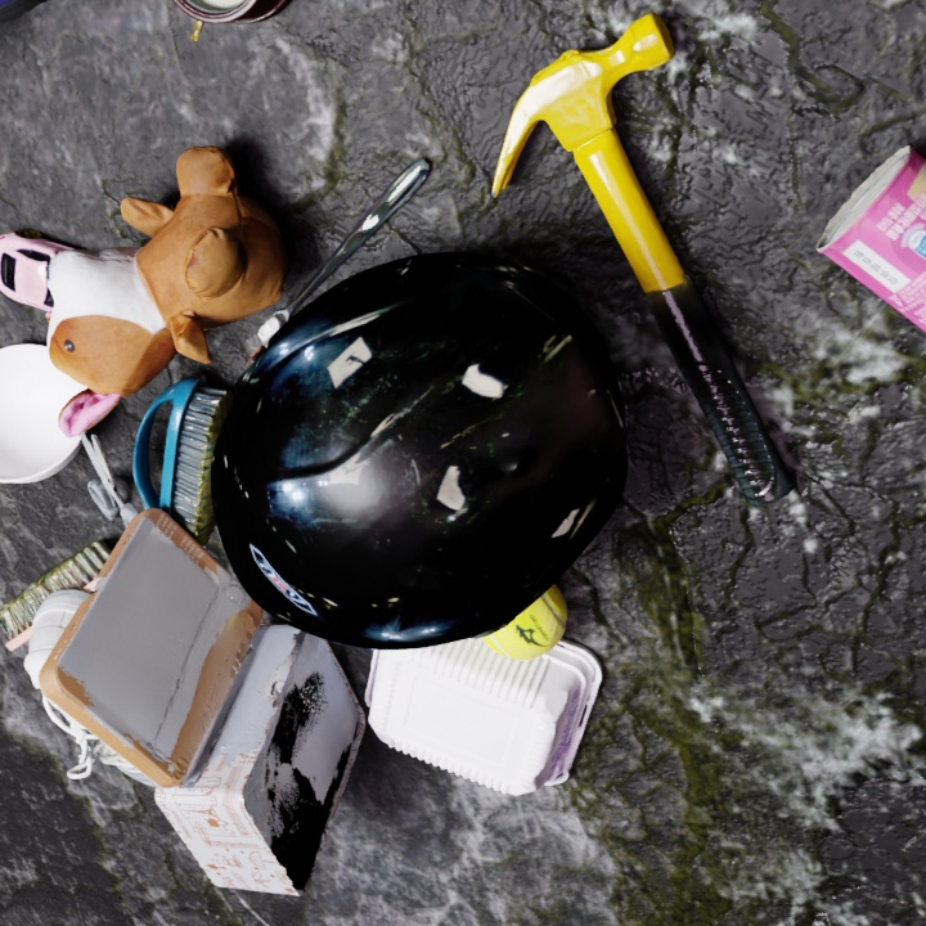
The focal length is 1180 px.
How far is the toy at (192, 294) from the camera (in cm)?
80.5
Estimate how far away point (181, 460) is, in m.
0.883
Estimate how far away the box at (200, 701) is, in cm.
88.2
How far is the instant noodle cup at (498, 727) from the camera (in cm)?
89.6
